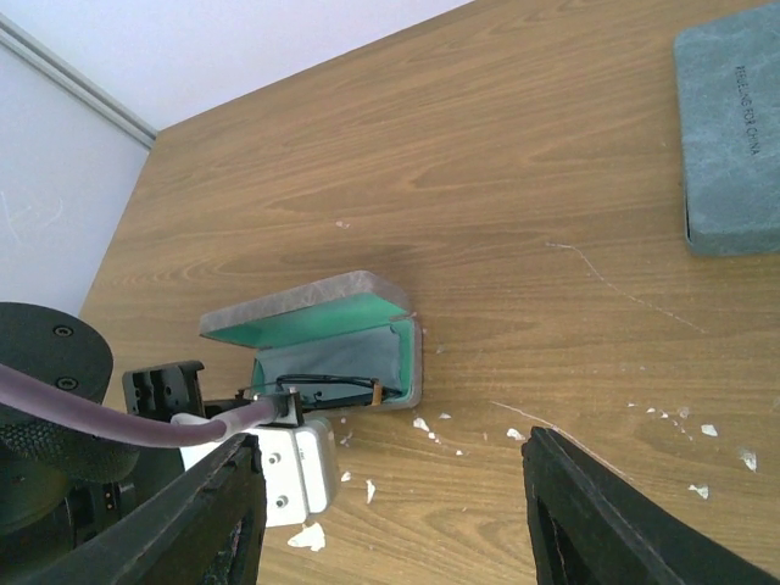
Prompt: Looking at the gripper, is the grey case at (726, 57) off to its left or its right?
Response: right

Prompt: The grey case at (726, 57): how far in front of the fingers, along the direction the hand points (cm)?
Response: about 25.4 cm

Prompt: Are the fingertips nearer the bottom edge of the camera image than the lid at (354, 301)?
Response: yes

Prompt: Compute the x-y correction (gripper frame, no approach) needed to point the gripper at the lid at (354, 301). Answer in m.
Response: 0.026 m to the left, 0.075 m down

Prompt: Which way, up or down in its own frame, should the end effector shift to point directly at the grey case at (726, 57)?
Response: up

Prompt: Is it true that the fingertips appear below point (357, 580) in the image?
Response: no

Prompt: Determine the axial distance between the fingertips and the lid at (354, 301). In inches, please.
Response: about 8.5 in

